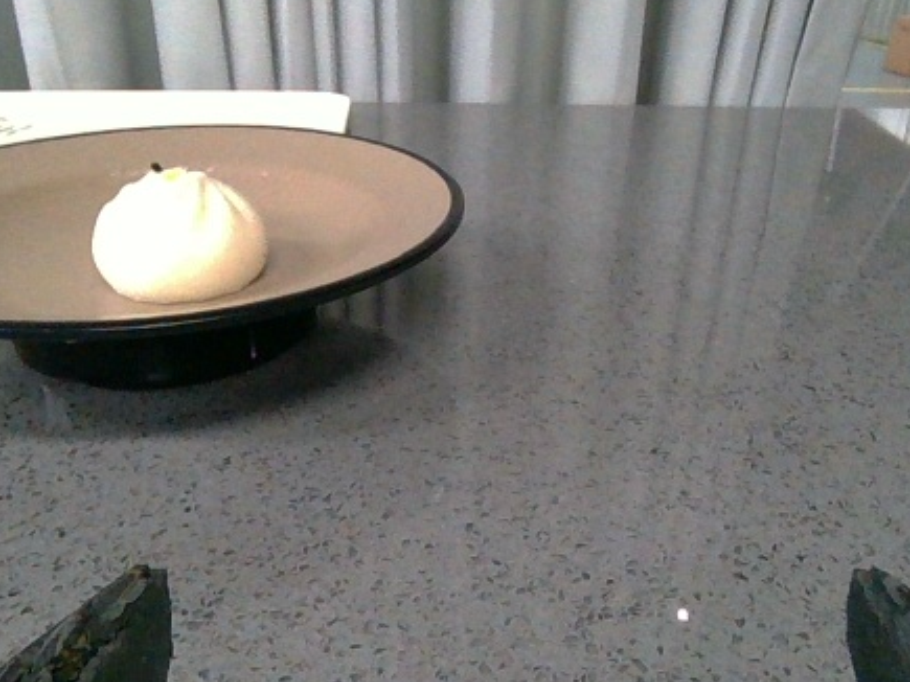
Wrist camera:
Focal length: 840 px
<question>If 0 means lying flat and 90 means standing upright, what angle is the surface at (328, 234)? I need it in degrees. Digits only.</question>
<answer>17</answer>
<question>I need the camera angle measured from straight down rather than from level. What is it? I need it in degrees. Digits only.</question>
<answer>64</answer>
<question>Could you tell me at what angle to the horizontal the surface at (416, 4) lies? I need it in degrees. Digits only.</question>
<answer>88</answer>
